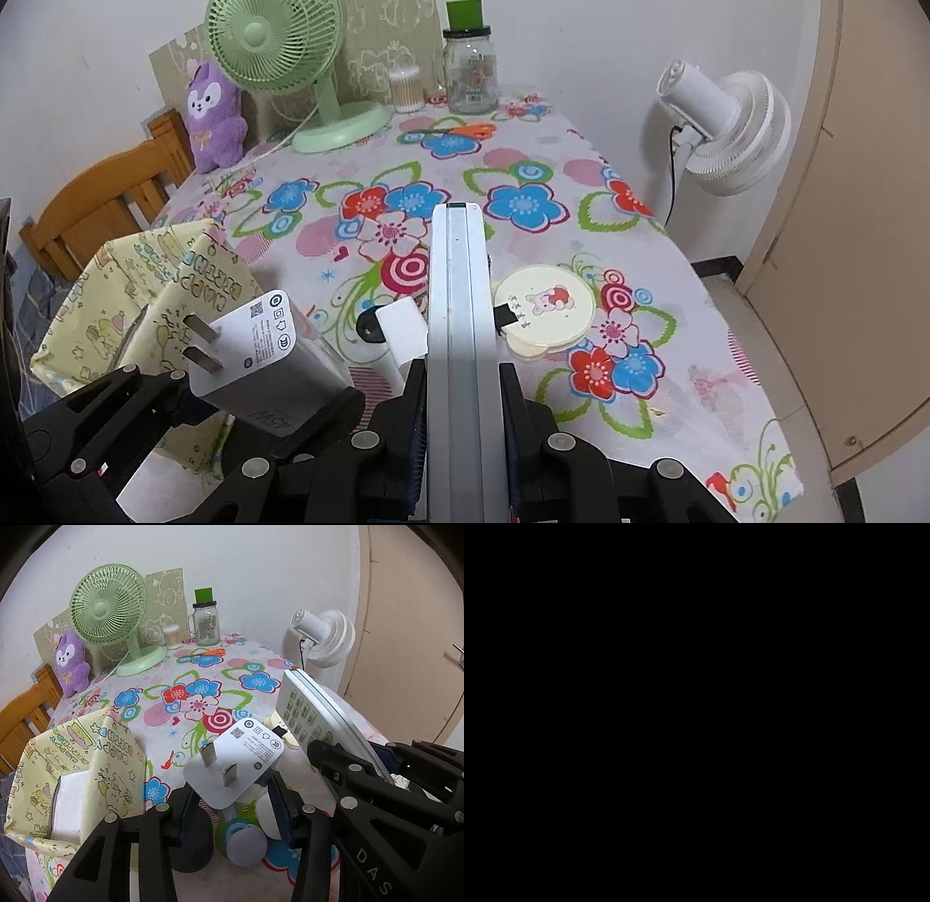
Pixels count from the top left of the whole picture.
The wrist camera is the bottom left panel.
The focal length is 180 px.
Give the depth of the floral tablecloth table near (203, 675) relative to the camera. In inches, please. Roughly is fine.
About 15 in.
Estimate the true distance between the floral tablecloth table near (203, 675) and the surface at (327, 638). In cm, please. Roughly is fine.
About 57 cm.
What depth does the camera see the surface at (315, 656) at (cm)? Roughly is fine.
About 67 cm.
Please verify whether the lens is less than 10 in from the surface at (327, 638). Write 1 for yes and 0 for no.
0
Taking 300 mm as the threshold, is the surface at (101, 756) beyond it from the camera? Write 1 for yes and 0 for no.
0
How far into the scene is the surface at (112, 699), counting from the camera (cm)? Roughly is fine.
About 35 cm.
